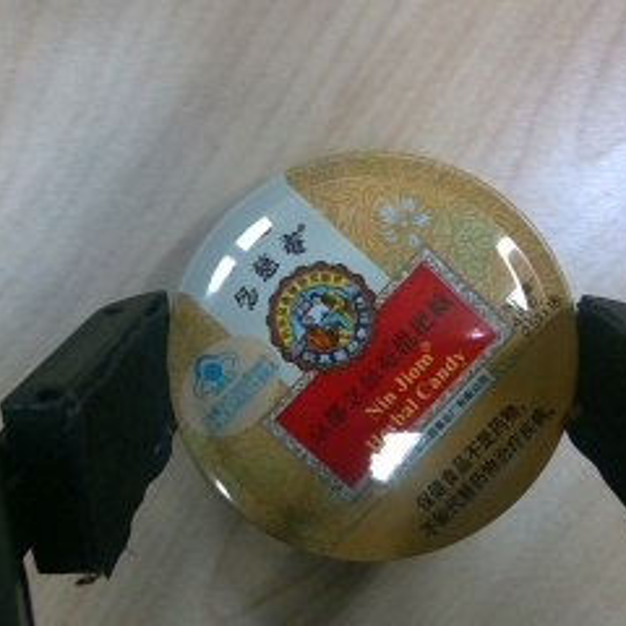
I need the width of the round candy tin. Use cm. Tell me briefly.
Something like 6.3 centimeters.

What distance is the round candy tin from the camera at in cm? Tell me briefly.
Looks like 8.5 centimeters.

